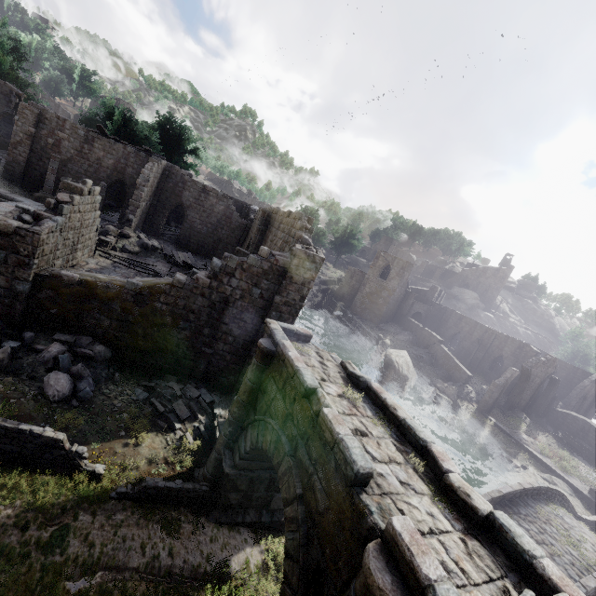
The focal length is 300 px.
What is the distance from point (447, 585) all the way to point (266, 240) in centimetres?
1853

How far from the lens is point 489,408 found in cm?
3244

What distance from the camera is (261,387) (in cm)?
827

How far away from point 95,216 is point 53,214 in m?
3.93

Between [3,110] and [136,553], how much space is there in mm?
40440

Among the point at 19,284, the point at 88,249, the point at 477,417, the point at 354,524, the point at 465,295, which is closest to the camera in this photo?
the point at 354,524

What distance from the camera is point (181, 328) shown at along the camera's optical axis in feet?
41.1

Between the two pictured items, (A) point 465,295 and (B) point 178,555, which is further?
(A) point 465,295

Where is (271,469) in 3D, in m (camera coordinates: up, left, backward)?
(-4.98, 0.77, -8.64)

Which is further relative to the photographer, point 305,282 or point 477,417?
point 477,417

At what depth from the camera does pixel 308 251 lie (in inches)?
490

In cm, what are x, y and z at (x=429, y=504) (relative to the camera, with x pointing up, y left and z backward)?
(-330, -211, -477)

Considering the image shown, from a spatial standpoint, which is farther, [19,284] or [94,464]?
[19,284]

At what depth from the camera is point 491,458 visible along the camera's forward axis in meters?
25.6

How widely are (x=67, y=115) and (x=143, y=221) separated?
161 ft

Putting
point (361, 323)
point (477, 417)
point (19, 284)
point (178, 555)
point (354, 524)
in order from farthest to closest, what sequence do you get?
point (361, 323)
point (477, 417)
point (19, 284)
point (178, 555)
point (354, 524)

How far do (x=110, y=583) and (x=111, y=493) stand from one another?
189 cm

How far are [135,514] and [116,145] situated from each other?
2903 cm

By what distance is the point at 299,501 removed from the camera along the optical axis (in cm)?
526

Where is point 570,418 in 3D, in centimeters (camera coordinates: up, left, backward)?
(-1387, -3134, -3428)

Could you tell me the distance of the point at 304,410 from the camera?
6.09 metres

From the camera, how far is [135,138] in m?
38.7

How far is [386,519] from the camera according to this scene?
162 inches
